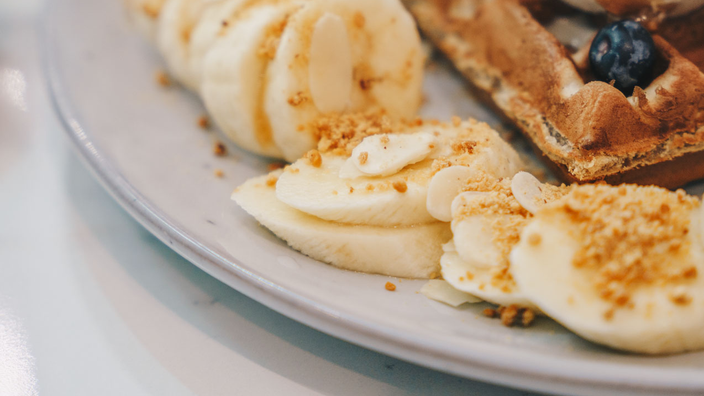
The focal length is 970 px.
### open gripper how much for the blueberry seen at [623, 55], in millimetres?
To grasp the blueberry seen at [623, 55], the gripper must open about 14 mm.

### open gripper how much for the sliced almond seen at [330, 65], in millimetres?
To grasp the sliced almond seen at [330, 65], the gripper must open about 9 mm.

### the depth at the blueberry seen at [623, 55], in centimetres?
The blueberry seen at [623, 55] sits 19.2 cm from the camera.

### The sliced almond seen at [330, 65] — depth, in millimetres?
The z-distance from the camera to the sliced almond seen at [330, 65] is 199 mm.

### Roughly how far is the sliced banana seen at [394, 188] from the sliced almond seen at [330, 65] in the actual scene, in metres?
The distance from the sliced banana seen at [394, 188] to the sliced almond seen at [330, 65] is 0.036 m.

